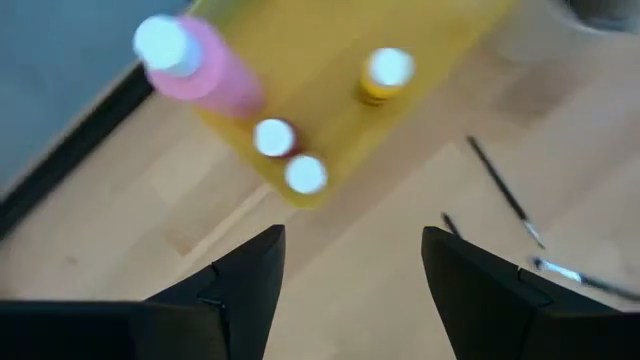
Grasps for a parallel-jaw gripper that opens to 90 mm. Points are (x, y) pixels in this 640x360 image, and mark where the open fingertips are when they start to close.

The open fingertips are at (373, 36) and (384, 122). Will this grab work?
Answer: Yes

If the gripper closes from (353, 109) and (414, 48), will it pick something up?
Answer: Yes

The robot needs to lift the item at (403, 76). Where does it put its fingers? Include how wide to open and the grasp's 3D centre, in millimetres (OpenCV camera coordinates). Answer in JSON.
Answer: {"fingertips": [[354, 60], [407, 97]], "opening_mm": 51, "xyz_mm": [46, -82, 256]}

